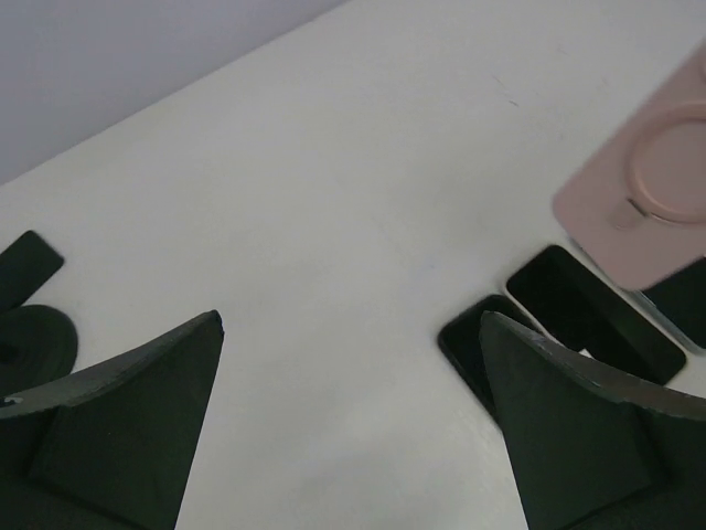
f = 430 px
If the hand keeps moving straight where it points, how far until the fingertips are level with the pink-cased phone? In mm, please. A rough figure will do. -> 91 millimetres.
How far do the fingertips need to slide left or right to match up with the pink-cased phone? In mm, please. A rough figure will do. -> Right by 149 millimetres.
